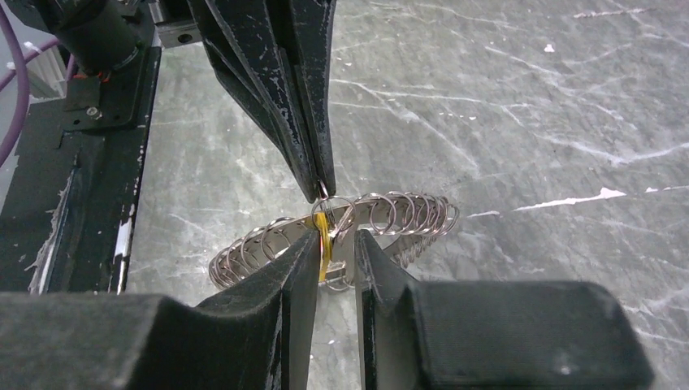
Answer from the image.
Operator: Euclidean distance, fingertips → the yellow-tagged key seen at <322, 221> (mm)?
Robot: 10
